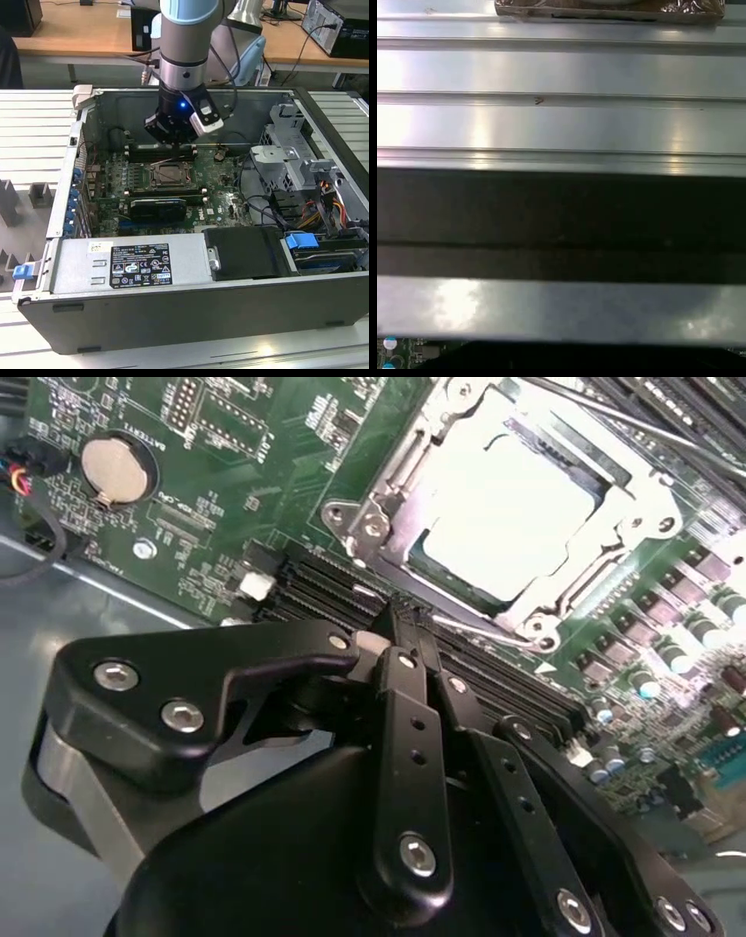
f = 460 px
Depth-wise, of the spot at [555, 856] and the coin battery at [118, 468], the nearer is the spot at [555, 856].
Between the spot at [38, 463] and the thin metal lever rod at [477, 625], the one closer to the camera is the spot at [38, 463].
Seen from the camera, the cpu cover at [385, 483] lies at a depth of 14.2 cm.
The spot at [176, 396] sits 13.5 cm from the camera.
The depth of the spot at [645, 435] is 13.5 cm.
Judging by eye, the spot at [111, 433] is 13.9 cm from the camera.
The camera sees the spot at [591, 496] at a depth of 14.0 cm.
